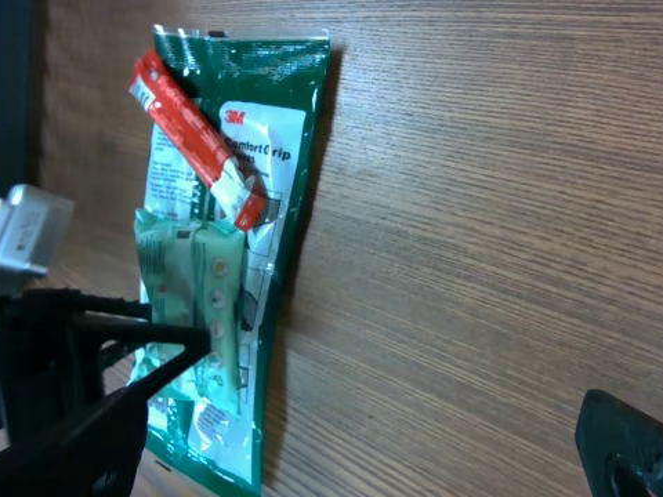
Taking depth into account, the spot at 564,293 and the spot at 366,116 are 5.3 inches apart.
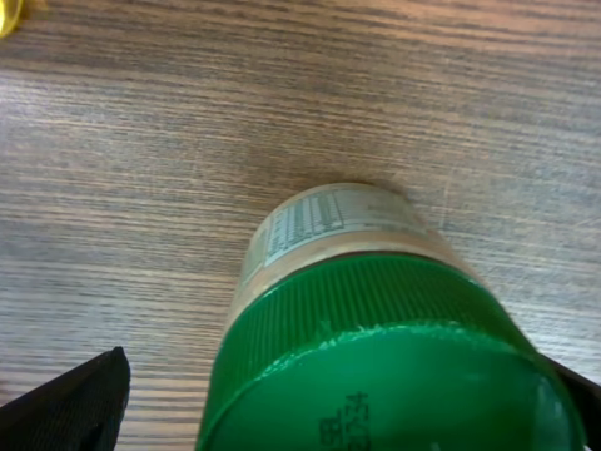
Taking depth into account, the spot at 28,367 and the spot at 8,80 are 4.1 inches apart.
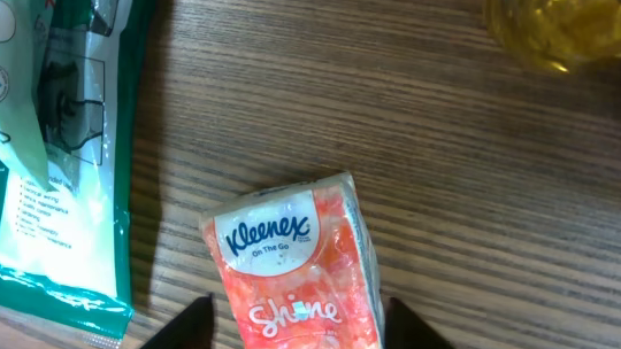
Taking depth into account, the spot at 506,130 and the spot at 37,12 are 6.4 inches apart.
